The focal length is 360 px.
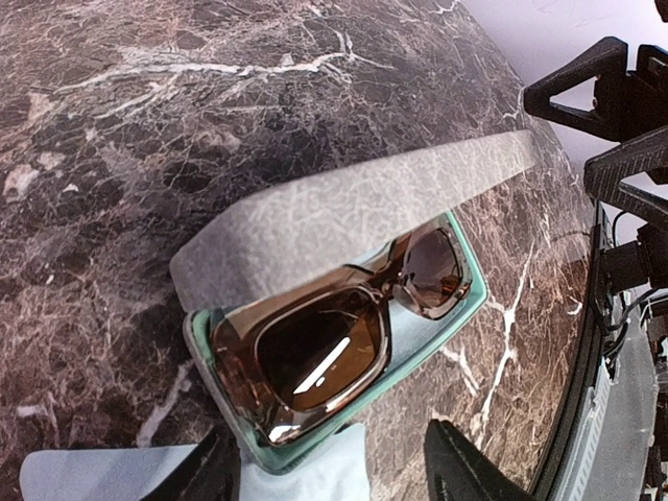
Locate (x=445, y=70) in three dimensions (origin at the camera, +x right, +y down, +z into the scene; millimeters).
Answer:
(115, -175, 302)

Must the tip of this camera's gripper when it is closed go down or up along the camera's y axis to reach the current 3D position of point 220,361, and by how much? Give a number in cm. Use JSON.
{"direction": "up", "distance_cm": 2.0}

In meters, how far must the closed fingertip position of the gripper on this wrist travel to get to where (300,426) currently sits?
0.021

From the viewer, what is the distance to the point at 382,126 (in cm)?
21.6

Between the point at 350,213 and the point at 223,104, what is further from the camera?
the point at 223,104

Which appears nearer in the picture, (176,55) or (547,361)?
(176,55)

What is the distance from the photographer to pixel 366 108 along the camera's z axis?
0.702 feet

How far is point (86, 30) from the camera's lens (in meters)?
0.126

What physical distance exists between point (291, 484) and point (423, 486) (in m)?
0.065

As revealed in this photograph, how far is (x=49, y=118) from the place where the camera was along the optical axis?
110mm

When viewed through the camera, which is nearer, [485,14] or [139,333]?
[139,333]

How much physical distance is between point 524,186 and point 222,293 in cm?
34.0

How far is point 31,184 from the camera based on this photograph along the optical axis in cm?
10.1

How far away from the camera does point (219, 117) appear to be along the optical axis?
155 millimetres

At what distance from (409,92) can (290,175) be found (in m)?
0.145

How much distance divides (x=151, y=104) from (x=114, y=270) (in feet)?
0.250

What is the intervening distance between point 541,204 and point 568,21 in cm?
36.5

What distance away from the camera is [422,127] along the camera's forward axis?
24.1 cm

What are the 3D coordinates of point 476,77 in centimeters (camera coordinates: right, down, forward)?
(16.9, -19.5, 34.4)

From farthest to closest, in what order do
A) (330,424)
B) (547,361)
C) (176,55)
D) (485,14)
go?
1. (485,14)
2. (547,361)
3. (176,55)
4. (330,424)

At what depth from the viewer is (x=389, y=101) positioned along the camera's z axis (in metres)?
0.230

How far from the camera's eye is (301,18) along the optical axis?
0.694 ft

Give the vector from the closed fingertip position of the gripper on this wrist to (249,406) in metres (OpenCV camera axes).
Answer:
(-0.026, -0.006, 0.011)

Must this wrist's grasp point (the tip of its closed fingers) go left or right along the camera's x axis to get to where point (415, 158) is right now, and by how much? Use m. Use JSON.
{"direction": "right", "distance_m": 0.019}

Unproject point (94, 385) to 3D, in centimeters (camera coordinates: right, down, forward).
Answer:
(-7.7, 4.5, 9.7)

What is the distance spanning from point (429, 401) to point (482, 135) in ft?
0.798

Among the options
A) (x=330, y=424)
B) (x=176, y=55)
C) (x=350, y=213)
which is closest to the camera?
(x=350, y=213)
